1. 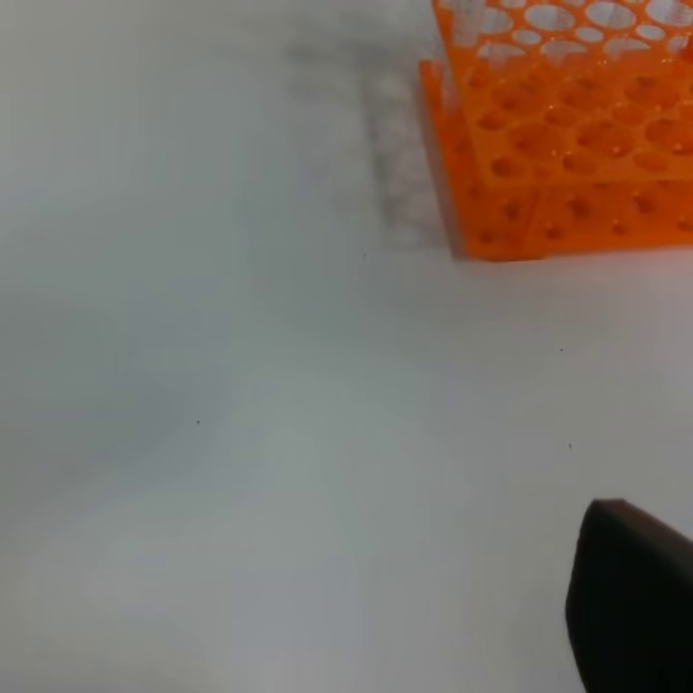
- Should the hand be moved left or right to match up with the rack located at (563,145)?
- Right, as far as I can tell.
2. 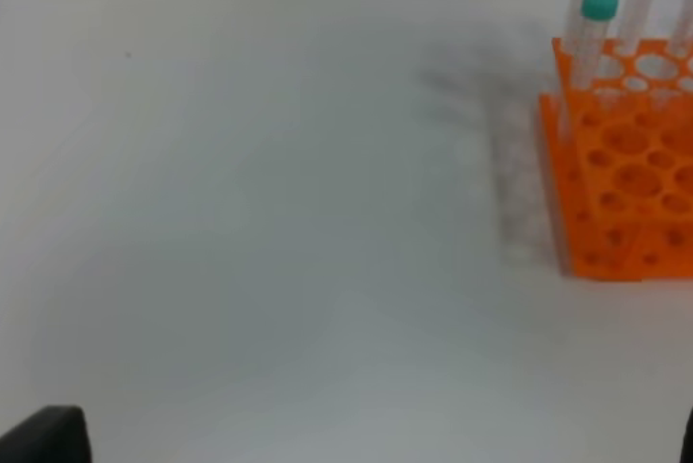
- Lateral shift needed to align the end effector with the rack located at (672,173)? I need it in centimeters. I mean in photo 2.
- For the rack located at (672,173): 17.5 centimeters right.
